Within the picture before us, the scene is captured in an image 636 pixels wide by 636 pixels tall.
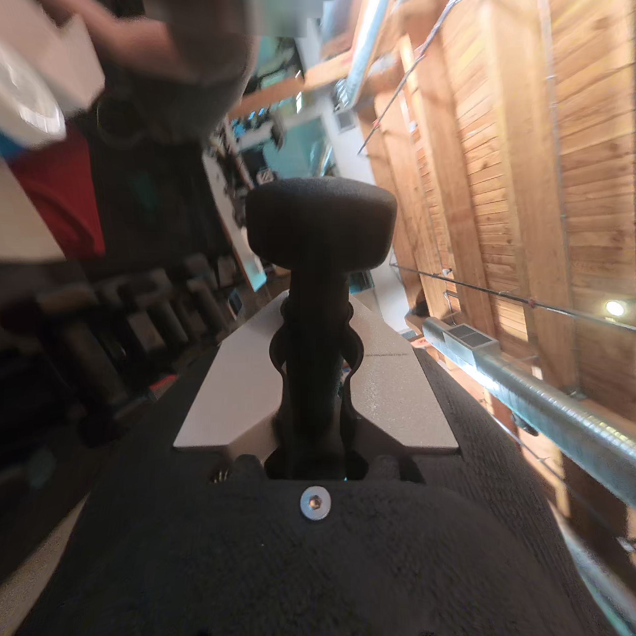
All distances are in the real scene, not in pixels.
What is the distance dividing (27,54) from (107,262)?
46.9 cm

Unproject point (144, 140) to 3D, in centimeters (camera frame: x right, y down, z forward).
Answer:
(-54.1, -55.2, 83.1)

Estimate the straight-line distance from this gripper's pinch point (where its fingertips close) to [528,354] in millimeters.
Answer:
4308

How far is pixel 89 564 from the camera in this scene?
0.046 m

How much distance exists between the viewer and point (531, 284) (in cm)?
254.4

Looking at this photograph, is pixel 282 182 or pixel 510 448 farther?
pixel 282 182

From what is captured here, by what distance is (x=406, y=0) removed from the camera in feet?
9.515

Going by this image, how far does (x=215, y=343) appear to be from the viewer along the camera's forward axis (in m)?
0.329

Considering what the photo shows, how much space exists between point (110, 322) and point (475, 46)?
3.967 metres

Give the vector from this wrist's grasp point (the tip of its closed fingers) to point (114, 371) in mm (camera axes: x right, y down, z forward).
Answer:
(-203, 67, 113)

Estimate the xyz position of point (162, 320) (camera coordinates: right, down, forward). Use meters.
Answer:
(-0.195, 0.003, 0.335)

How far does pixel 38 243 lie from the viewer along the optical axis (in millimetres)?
448

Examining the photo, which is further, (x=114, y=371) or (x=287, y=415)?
(x=114, y=371)

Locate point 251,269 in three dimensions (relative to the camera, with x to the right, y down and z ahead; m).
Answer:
(-0.578, -0.421, 2.333)

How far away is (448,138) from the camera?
3284mm

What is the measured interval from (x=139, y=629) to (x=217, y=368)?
56mm

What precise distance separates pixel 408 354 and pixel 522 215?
9.975 ft

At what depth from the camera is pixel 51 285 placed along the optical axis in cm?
43.3

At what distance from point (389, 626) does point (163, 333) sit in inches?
13.38

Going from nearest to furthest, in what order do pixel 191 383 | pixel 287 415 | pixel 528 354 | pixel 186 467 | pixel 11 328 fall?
pixel 186 467 < pixel 191 383 < pixel 287 415 < pixel 11 328 < pixel 528 354

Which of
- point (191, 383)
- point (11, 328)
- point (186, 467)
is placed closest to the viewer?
point (186, 467)

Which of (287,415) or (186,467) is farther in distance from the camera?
(287,415)

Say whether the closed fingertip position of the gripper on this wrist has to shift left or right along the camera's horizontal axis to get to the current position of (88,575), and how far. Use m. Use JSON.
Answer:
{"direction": "left", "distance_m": 0.038}

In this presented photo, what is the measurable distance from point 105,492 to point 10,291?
500 millimetres

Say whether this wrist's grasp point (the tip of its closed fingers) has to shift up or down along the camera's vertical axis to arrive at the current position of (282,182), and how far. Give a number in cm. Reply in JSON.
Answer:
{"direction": "up", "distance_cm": 2.9}

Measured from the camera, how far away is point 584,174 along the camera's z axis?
2.097 metres

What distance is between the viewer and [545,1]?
75.84 inches
